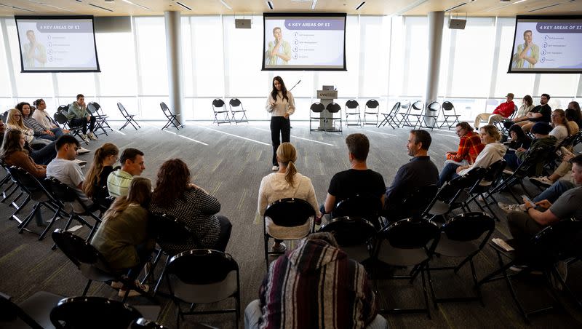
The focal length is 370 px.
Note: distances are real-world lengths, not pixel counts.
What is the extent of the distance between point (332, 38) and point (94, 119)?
694 cm

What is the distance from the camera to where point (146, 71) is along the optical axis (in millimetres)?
12688

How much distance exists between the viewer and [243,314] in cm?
287

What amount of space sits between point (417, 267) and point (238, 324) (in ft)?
5.45

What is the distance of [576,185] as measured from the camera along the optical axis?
137 inches

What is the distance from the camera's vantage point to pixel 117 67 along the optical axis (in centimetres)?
1282

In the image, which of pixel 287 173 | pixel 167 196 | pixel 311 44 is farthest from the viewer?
pixel 311 44

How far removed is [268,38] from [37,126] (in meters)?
6.27

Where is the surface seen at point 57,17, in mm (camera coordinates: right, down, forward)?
(-7070, -4431, 11156)

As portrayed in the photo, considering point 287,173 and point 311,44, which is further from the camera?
point 311,44

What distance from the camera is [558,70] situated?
11.3 metres

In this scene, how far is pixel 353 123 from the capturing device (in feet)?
40.1

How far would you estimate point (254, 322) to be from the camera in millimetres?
1998

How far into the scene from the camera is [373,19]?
12.0 m

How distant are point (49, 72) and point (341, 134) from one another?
9.31m

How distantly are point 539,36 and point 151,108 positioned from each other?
1497 centimetres

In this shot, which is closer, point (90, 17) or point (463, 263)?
point (463, 263)

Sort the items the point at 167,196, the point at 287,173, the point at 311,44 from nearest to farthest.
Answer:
1. the point at 167,196
2. the point at 287,173
3. the point at 311,44

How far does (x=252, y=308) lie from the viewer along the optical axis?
208 cm

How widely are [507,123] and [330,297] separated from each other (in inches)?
365

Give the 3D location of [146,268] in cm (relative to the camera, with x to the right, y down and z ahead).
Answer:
(-128, 92, 327)

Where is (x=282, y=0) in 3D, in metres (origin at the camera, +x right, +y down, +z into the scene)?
(-0.20, -3.95, 8.88)

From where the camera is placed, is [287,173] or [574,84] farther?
[574,84]
